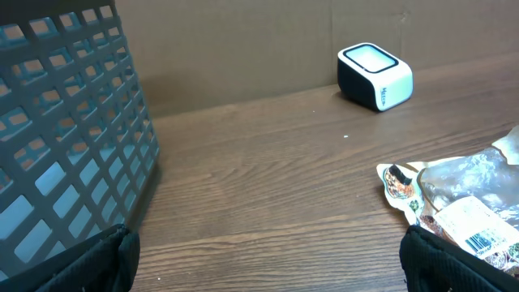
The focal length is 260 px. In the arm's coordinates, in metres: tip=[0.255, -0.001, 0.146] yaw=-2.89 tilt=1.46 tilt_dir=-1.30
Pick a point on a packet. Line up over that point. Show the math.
Packet: at (455, 194)
Spot straight below the gripper: below the picture
Error right in the picture ≈ 0.169 m
Error up in the picture ≈ 0.126 m
Picture right, in the arm's axes = (cos(yaw), sin(yaw)) = (cos(-2.89), sin(-2.89)) = (-0.969, -0.249)
Picture up, in the arm's axes = (-sin(yaw), cos(yaw)) = (0.249, -0.969)
Move = error right * picture right + error up * picture up = 0.169 * (-0.969, -0.249) + 0.126 * (0.249, -0.969) = (-0.132, -0.164) m
Target = tip + move = (0.255, -0.001) + (-0.132, -0.164) = (0.123, -0.165) m
Length of the move = sqrt((-0.132)^2 + (-0.164)^2) = 0.211 m
Already lined up (within 0.02 m)? 0.211 >= 0.02, so no
